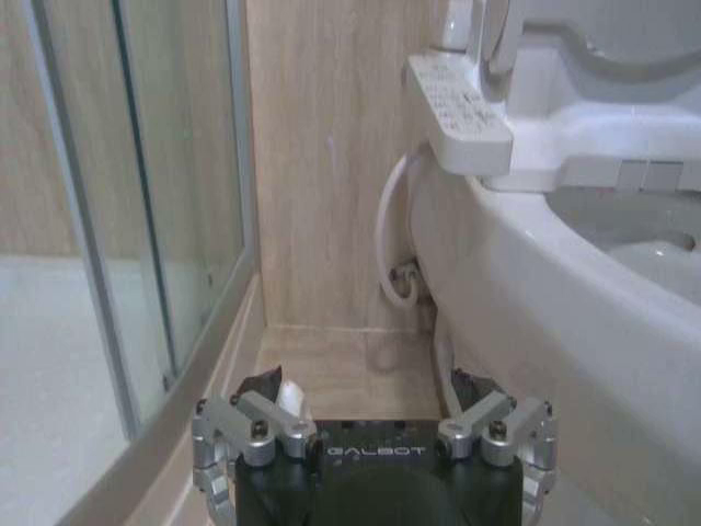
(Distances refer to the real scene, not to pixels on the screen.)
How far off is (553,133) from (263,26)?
0.578 meters

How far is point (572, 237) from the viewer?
1.133ft

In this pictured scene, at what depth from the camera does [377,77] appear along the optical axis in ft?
2.511

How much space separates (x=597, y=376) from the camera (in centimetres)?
29.1

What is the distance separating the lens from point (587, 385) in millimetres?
300

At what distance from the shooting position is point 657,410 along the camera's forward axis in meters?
0.256

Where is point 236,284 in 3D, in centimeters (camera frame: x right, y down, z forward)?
(-25.0, 2.8, 74.3)

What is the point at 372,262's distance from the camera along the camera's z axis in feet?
2.908

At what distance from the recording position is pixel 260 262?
873 mm

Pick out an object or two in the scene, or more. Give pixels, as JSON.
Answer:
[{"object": "white hose", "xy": [381, 243]}]

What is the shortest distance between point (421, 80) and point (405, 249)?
426 millimetres

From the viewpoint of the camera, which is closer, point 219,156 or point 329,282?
point 219,156

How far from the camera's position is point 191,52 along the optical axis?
58.5 cm

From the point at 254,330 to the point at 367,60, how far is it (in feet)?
1.697

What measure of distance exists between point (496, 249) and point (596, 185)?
182mm

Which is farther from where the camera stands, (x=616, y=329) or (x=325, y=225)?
(x=325, y=225)

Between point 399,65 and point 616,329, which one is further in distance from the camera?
point 399,65

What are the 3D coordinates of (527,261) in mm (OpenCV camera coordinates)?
(170, -4, 352)
